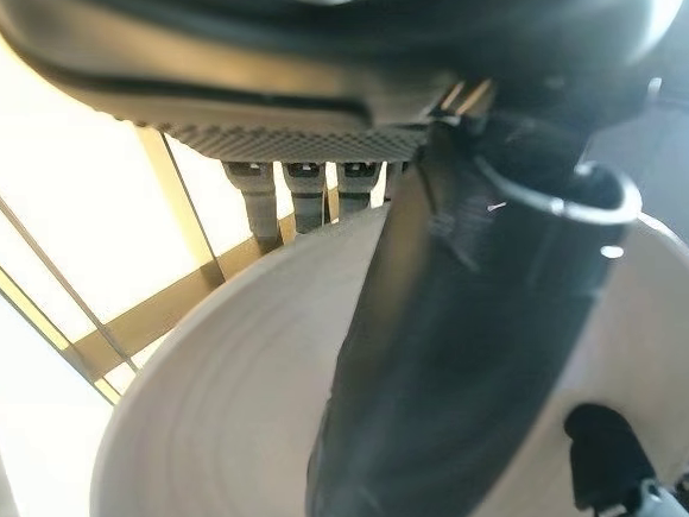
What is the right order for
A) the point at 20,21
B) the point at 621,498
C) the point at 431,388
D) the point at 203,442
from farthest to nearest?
the point at 621,498 > the point at 203,442 > the point at 431,388 > the point at 20,21

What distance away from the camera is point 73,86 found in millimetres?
47

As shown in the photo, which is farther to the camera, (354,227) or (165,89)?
(354,227)

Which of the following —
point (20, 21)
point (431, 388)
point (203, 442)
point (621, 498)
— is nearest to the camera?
point (20, 21)

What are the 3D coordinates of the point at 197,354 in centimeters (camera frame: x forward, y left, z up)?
(8.8, 3.5, -2.3)

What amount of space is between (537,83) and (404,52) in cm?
2.0

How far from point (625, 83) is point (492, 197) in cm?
3.2

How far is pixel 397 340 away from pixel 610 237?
1.54 inches

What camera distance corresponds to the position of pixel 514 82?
5.0cm

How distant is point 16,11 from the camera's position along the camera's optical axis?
0.039 meters

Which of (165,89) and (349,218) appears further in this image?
(349,218)

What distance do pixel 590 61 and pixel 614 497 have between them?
0.596 ft

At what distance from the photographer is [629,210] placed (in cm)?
6.0

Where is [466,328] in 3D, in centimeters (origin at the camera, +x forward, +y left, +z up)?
(6.0, -2.0, -1.2)

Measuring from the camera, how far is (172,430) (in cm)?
9.3

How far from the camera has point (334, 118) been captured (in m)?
0.052

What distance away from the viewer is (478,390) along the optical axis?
0.225ft

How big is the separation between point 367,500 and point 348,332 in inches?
1.57

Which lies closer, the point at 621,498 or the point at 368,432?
the point at 368,432

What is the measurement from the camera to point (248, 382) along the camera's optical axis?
0.101 m

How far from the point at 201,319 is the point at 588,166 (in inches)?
3.20

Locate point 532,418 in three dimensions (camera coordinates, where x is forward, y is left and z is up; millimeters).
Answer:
(77, -41, -35)

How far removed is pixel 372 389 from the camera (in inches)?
2.57
